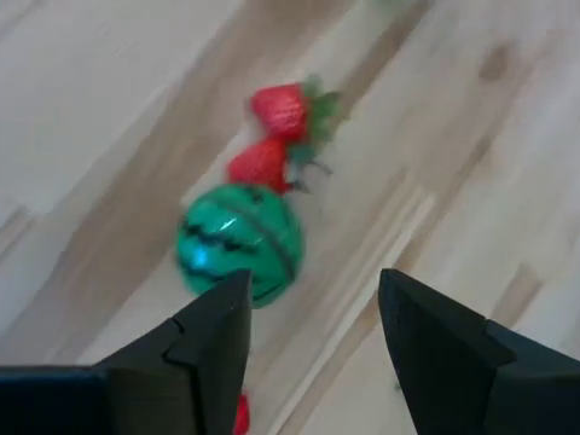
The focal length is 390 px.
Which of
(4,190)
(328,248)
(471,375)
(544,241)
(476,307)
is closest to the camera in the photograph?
(471,375)

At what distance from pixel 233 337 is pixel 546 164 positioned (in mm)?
320

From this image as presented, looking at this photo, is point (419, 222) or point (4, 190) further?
point (419, 222)

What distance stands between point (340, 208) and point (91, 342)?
15.8 cm

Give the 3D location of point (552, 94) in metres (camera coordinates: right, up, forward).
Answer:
(0.207, 0.097, 0.308)

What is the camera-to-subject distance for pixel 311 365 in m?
0.243

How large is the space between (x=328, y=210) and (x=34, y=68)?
17.0cm

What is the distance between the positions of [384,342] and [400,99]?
16.1 cm

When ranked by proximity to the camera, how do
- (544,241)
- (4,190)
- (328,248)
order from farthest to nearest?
(544,241), (328,248), (4,190)

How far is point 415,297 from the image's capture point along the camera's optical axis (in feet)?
0.279

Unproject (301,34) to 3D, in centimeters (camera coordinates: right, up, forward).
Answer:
(0.7, 10.8, 23.2)

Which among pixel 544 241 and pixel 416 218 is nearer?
pixel 416 218

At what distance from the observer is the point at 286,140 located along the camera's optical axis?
0.210 m

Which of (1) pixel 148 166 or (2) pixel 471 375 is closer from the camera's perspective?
(2) pixel 471 375

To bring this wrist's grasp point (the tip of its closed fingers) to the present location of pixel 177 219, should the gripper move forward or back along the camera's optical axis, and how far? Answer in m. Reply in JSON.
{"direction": "forward", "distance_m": 0.102}

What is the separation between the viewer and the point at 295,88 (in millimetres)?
206

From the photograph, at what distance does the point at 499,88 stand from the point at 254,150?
0.201 meters

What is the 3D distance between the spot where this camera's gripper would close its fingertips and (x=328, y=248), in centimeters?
13.5

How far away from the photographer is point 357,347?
0.254m

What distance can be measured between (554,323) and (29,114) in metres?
0.392

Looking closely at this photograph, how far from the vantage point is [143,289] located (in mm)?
207

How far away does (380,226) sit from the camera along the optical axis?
0.841 feet

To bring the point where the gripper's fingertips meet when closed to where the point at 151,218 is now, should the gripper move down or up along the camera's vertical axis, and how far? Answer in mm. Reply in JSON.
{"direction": "up", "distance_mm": 20}

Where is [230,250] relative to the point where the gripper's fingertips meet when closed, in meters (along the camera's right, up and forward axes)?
(-0.035, 0.006, 0.055)

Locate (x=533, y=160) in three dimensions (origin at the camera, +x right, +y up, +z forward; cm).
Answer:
(18.9, 4.5, 30.3)

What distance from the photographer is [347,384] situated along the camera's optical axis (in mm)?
252

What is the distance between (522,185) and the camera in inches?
11.82
